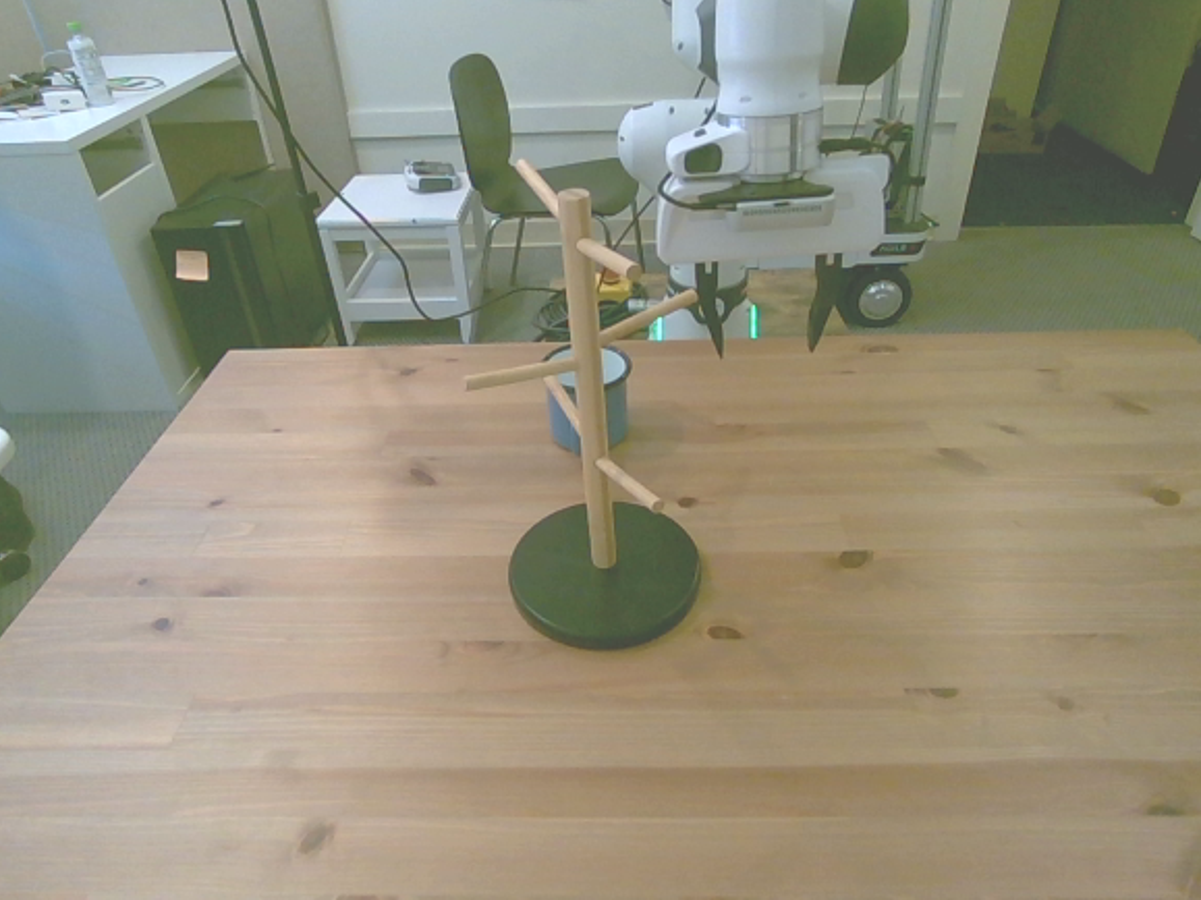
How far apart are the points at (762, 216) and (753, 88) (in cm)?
11.0
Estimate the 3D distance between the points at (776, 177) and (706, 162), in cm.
6.1
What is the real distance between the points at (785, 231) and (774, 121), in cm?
10.2
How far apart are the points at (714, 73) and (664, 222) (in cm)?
13.2
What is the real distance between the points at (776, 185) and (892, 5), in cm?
17.7
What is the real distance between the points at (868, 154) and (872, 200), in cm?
3.8
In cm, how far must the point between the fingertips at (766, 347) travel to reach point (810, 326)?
4.5
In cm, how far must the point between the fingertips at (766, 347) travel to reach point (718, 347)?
4.9
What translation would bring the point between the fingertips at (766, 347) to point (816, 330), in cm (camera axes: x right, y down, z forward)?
4.2, -1.4, -2.2
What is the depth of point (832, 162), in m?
0.684
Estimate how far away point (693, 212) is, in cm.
70.0
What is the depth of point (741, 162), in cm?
65.6
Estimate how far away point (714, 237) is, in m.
0.707
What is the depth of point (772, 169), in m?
0.652
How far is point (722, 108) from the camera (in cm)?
66.0
